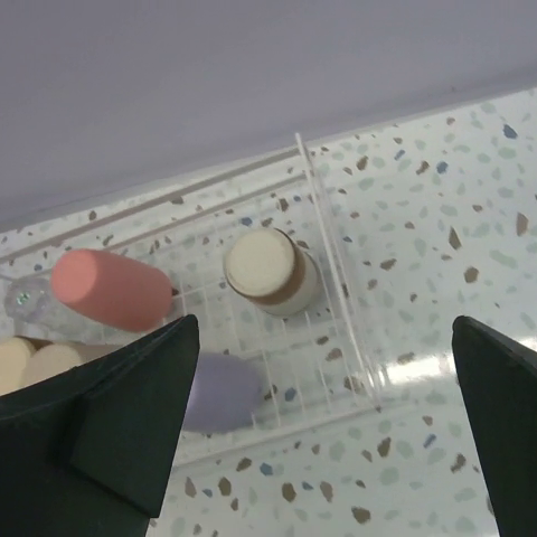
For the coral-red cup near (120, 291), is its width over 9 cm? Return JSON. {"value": false}
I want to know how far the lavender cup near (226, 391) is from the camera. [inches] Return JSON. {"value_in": 15.0}
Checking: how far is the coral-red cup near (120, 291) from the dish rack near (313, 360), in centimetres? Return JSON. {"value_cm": 21.1}
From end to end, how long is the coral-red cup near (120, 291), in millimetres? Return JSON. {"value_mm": 121}
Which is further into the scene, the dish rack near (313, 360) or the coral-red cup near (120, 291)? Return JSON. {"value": "dish rack"}
